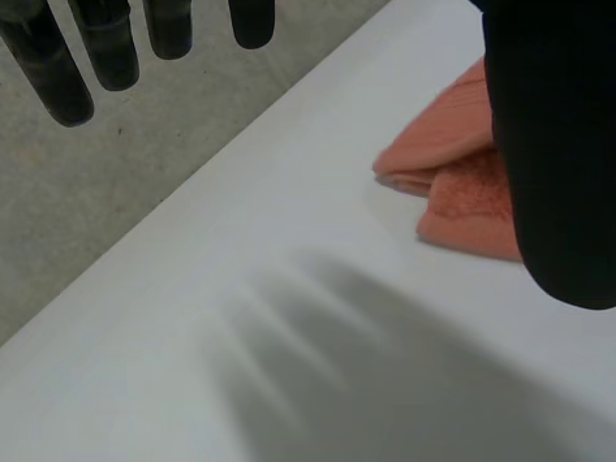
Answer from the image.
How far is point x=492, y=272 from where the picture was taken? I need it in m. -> 0.204 m
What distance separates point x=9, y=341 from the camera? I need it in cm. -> 59.4 cm
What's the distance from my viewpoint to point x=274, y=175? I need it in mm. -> 445 mm
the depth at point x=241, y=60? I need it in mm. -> 659 mm
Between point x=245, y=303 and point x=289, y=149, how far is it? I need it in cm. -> 21.4 cm
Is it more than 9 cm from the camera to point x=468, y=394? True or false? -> true
